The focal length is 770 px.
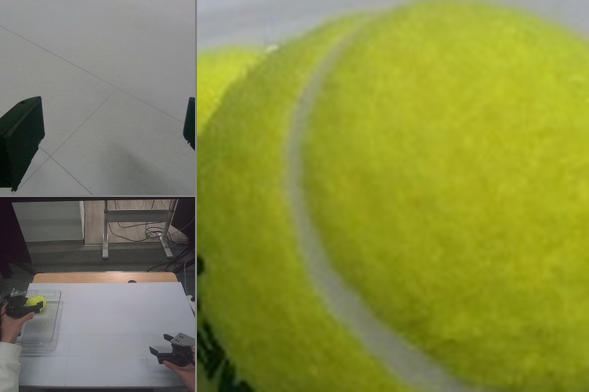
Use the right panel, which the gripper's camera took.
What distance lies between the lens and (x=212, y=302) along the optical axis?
88mm

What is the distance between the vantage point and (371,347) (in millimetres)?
78

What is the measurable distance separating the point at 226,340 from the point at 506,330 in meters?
0.032

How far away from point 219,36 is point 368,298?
0.209 m

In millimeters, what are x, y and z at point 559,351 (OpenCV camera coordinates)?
(17, 16, 78)

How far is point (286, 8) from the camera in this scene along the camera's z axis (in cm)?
27.8

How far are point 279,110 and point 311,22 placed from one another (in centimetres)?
19.5

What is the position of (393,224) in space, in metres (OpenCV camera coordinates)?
(0.000, 0.003, 0.078)

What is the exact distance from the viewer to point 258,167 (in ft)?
0.281

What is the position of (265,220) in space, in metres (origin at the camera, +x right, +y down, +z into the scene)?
(-0.014, 0.003, 0.083)

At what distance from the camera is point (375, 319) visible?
0.256 feet

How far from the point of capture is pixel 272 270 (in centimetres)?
8.2

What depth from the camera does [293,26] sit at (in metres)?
0.274

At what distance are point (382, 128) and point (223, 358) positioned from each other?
0.104 feet

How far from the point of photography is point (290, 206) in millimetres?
82

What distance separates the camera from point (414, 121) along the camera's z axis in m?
0.083
